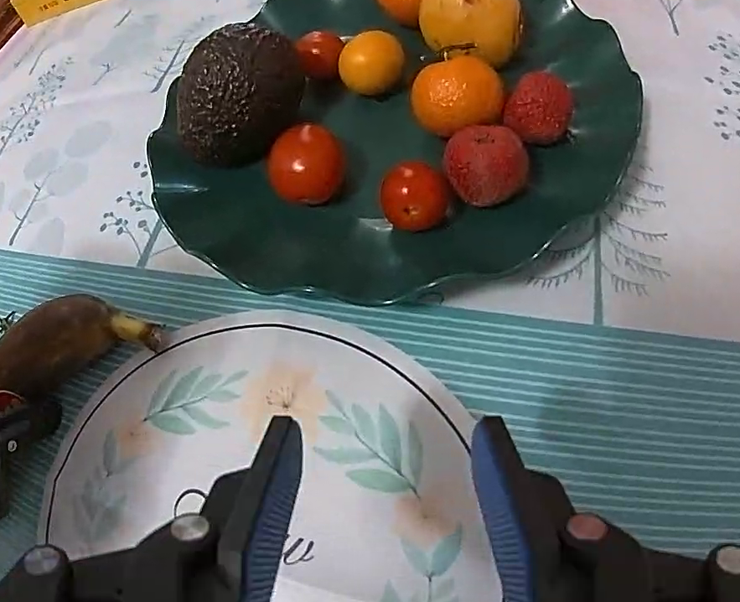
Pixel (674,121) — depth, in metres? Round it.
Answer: Estimated at 0.21 meters.
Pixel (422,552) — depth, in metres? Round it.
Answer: Close to 0.16 meters.
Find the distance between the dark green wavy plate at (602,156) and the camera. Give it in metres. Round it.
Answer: The depth is 0.19 meters.
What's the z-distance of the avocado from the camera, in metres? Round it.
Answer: Depth: 0.21 meters.
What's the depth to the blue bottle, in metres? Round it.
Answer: I don't see a blue bottle.
